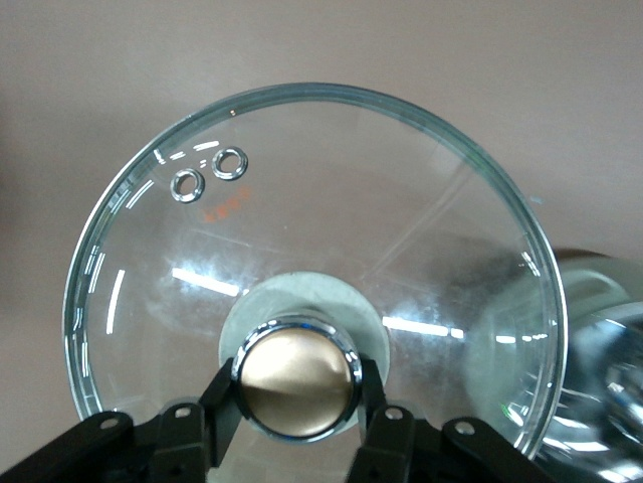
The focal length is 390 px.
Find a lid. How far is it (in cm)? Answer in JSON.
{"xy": [228, 249], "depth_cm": 23.1}
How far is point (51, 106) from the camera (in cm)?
45.5
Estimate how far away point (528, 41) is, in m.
0.38
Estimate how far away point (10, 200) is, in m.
0.49
